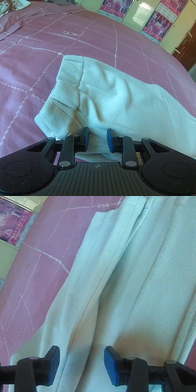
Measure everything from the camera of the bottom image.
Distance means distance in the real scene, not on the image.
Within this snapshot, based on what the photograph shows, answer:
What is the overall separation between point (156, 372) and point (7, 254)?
1.95 meters

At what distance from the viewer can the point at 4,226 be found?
163.4 centimetres

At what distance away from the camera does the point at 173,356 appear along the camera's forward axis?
4.16 inches

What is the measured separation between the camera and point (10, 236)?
5.541 ft

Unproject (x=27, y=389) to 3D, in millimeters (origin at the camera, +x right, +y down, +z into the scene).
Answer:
(-27, 36, 61)

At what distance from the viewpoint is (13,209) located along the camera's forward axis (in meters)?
1.62

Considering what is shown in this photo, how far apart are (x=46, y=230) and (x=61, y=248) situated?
240mm

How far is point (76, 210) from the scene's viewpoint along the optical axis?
36.7 cm

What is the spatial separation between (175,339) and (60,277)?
0.764ft

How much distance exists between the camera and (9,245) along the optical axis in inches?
67.39

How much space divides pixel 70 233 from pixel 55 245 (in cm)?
6.8

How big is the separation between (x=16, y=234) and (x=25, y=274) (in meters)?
1.40

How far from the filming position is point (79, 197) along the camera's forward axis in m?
0.39

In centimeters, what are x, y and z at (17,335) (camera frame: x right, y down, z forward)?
(-18.8, 9.7, 40.3)

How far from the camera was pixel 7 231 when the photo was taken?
65.34 inches

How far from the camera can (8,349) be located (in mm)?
441

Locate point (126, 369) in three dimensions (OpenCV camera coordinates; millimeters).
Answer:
(16, 41, 96)
